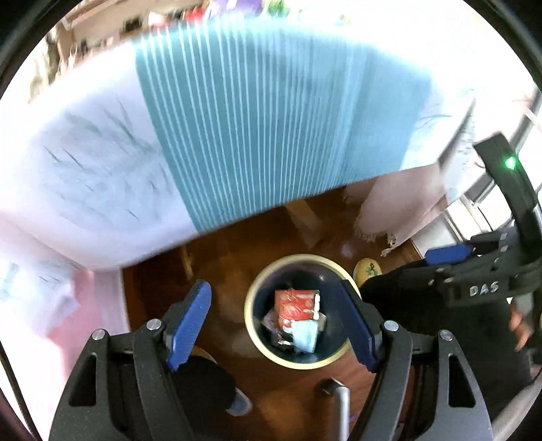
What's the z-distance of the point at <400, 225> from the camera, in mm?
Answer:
557 millimeters.
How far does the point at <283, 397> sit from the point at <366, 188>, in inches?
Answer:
27.8 inches.
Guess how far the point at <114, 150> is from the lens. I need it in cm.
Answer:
7.8 centimeters.
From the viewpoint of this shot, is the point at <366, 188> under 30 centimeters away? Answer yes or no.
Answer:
No.
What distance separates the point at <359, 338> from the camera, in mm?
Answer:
74 millimeters.
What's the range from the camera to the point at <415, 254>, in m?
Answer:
0.643 meters.
